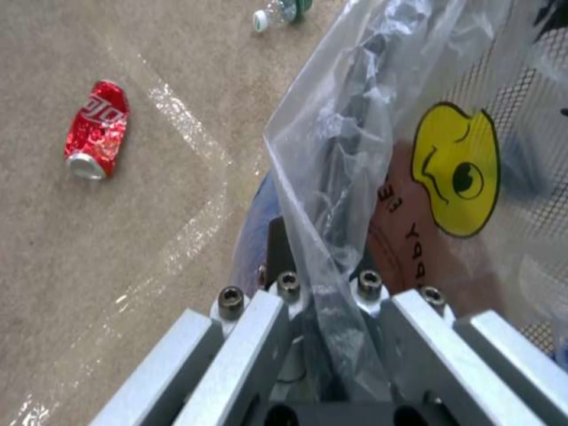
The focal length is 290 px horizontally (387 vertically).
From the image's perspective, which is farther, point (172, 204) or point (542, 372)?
point (172, 204)

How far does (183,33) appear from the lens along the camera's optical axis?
62.0 centimetres

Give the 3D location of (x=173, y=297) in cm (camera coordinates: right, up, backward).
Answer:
(-16.5, -9.3, -42.8)

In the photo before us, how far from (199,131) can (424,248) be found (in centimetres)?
44.3

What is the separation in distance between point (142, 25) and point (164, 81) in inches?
5.09

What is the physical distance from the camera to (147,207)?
0.469 metres

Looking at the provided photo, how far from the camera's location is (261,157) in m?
0.544

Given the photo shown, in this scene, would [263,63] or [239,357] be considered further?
[263,63]

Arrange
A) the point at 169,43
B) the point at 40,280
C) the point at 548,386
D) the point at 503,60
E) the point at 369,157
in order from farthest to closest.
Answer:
the point at 169,43 > the point at 40,280 > the point at 503,60 > the point at 369,157 > the point at 548,386

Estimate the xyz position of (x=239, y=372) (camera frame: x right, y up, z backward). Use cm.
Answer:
(-1.0, -2.8, -6.7)

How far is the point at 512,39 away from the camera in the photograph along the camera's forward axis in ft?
0.456

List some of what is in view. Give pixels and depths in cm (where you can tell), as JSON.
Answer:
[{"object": "clear liner bag", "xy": [344, 177]}, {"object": "crushed red can", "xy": [96, 130], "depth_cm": 48.1}]

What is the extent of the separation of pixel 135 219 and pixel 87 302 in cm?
11.0

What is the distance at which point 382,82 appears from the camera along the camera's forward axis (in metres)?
0.117

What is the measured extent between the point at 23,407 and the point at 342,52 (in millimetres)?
473

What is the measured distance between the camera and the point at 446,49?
145 millimetres

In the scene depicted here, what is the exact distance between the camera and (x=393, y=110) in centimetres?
12.1

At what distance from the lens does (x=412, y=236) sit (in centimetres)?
20.2
